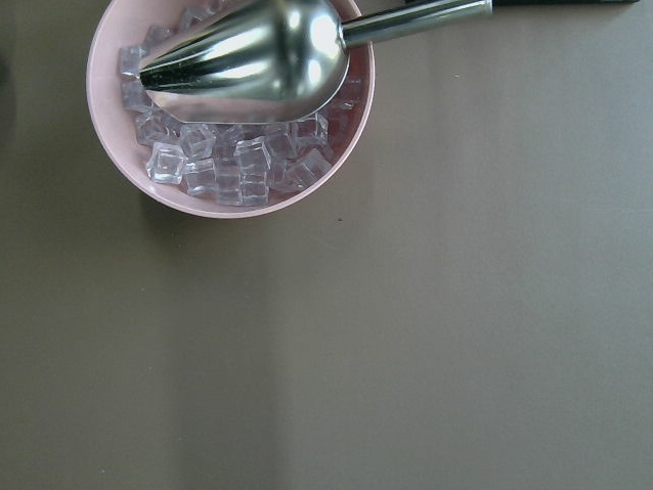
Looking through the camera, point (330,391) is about 16 in away.
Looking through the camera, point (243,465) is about 16 in away.
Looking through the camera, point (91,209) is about 17 in away.
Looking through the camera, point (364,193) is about 17 in away.
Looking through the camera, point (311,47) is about 12 in away.
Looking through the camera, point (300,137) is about 14 in away.
